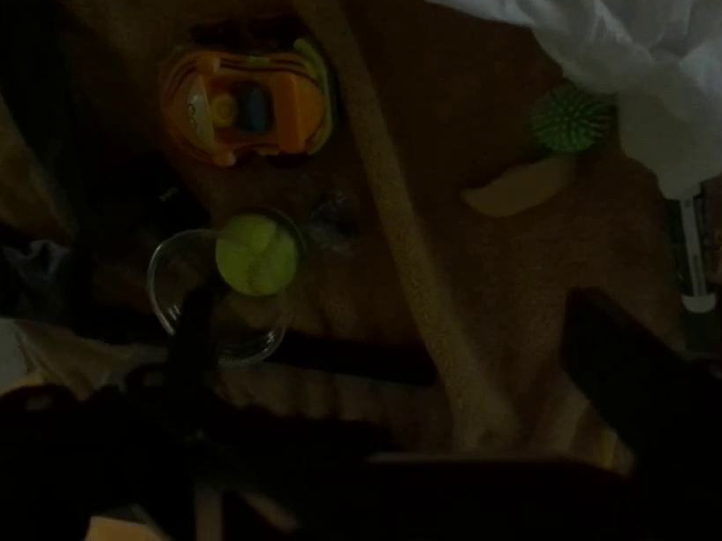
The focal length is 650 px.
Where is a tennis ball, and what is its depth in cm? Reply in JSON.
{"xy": [258, 253], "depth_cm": 45.1}
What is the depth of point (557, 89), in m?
0.355
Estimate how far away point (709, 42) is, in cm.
30.1
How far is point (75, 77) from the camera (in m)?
0.495
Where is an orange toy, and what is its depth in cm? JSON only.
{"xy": [250, 108], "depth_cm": 39.8}
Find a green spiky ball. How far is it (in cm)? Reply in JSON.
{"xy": [573, 119], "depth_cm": 35.0}
